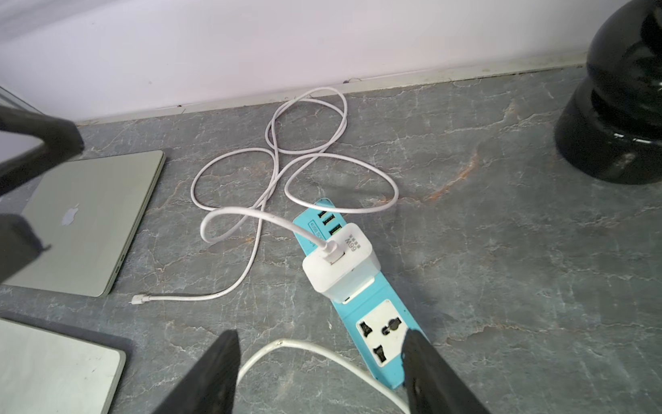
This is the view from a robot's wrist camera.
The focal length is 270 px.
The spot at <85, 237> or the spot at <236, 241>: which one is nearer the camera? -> The spot at <236, 241>, by the look of it.
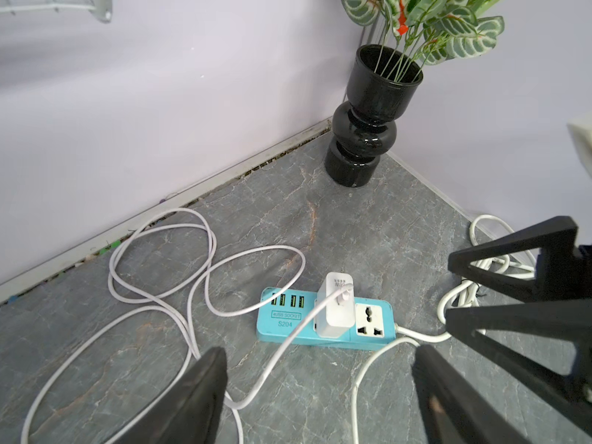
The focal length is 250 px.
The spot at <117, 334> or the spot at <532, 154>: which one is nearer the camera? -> The spot at <117, 334>, by the look of it.
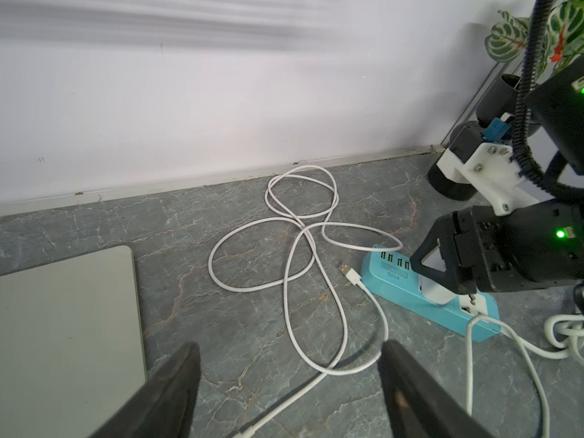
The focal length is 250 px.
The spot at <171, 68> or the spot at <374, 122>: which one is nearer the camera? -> The spot at <171, 68>, by the look of it.
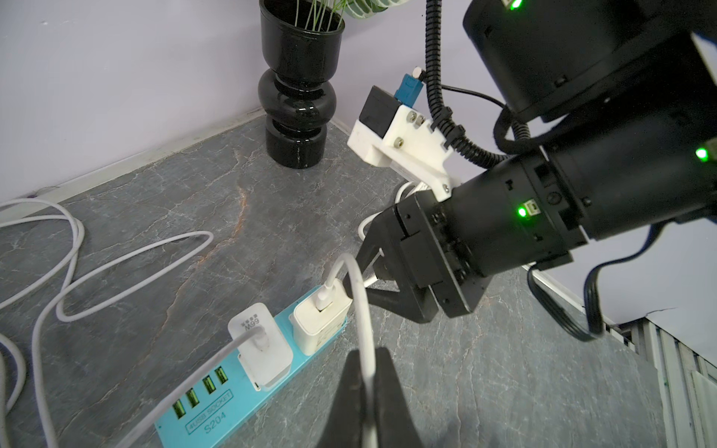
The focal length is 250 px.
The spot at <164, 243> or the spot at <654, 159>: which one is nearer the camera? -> The spot at <654, 159>, by the look of it.
